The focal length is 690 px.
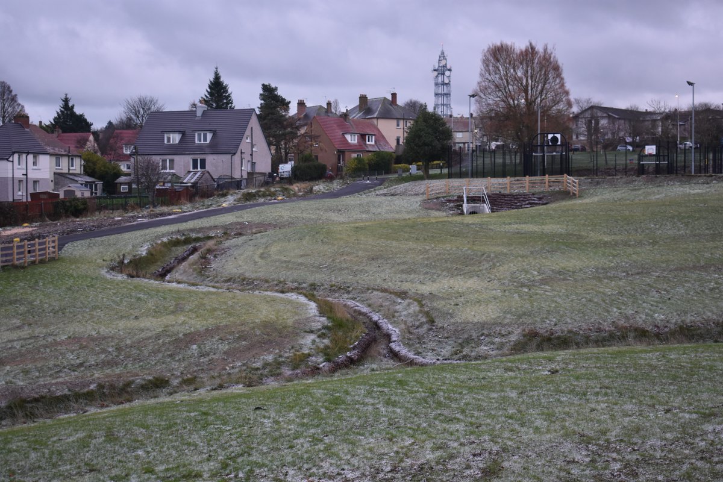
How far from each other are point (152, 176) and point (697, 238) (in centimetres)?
5437

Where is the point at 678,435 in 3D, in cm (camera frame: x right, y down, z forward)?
(412, 254, 899)

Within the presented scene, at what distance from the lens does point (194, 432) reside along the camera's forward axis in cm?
1107

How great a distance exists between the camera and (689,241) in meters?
31.4

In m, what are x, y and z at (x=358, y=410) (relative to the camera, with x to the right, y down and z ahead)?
(-0.05, 2.91, 11.85)

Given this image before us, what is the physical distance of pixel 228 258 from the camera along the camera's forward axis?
1454 inches

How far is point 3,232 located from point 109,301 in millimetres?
27309

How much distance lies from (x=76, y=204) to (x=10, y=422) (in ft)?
156

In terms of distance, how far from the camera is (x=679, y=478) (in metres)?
7.70

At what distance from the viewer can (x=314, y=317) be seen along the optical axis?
23.3 m

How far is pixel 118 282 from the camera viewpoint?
101ft

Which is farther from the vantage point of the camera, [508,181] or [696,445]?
[508,181]

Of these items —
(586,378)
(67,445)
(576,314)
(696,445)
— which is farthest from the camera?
(576,314)

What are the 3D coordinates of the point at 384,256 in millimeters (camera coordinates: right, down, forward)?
(1073, 758, 32781)

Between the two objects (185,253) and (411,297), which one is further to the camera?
(185,253)

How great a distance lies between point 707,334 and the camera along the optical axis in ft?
62.1

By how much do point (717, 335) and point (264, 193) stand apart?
2126 inches

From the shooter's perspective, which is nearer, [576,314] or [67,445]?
[67,445]

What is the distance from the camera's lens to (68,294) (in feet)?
90.2

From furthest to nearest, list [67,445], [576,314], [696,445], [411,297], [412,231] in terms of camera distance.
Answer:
[412,231]
[411,297]
[576,314]
[67,445]
[696,445]

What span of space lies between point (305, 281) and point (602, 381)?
19012 mm

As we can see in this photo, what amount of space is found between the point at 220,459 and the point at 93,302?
1817 centimetres

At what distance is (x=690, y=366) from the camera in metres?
13.1
